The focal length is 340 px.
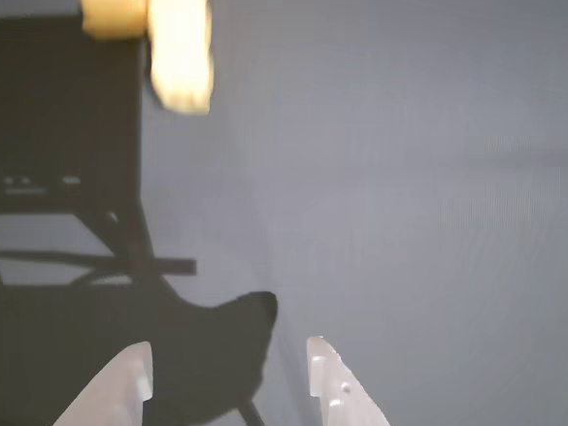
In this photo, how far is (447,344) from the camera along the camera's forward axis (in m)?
0.12

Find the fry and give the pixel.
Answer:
[180, 49]

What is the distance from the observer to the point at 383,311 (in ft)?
0.39

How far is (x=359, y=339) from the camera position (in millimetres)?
118

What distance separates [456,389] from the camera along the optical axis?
4.95 inches

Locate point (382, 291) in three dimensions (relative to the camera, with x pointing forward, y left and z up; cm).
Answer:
(11.8, -3.4, -2.7)

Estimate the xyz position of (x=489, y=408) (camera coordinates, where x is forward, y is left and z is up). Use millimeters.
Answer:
(128, -77, -73)

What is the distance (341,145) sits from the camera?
0.352ft

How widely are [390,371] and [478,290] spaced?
0.04 m

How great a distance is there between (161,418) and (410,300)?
0.320 feet

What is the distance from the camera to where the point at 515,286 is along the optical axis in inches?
4.83

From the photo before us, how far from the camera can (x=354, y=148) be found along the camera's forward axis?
108mm

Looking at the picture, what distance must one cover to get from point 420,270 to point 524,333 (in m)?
0.05

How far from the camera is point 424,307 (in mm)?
121

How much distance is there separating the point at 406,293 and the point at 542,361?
0.06 meters
